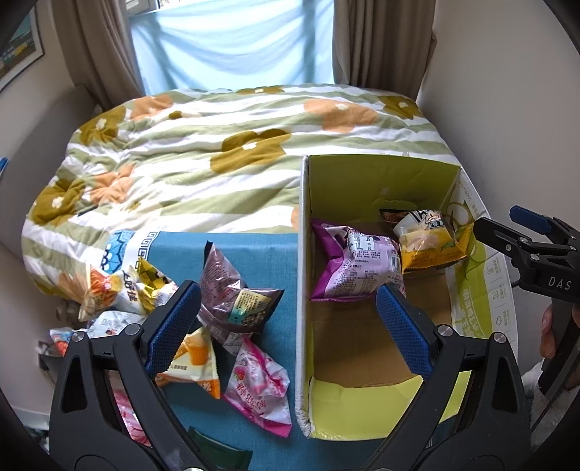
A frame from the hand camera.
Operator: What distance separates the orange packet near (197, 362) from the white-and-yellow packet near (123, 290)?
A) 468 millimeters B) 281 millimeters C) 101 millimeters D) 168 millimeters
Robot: D) 168 millimeters
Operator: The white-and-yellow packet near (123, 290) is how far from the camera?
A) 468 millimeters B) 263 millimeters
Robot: B) 263 millimeters
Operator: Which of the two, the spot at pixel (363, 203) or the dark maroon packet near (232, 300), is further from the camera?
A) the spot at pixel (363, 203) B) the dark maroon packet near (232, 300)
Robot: A) the spot at pixel (363, 203)
